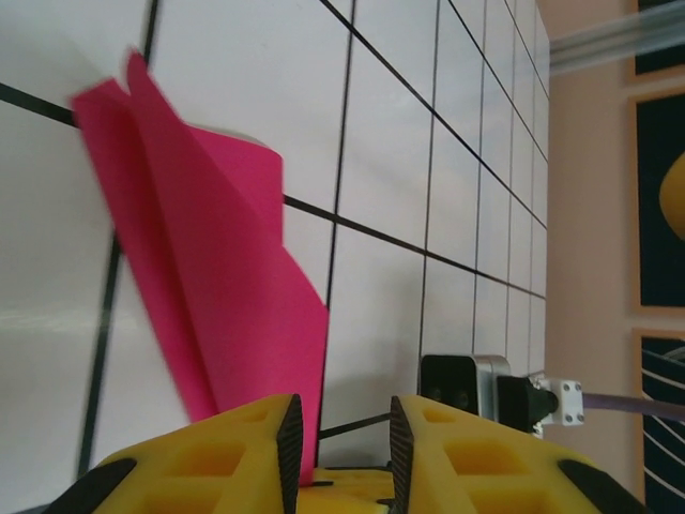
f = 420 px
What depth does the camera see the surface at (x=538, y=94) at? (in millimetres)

583 mm

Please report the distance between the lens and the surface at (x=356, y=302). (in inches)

8.5 in

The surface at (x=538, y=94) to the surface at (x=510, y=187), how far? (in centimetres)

22.2 cm

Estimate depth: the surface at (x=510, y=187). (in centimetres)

45.1 cm

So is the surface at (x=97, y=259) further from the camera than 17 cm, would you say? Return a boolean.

False

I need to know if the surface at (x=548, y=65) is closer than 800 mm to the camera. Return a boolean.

True

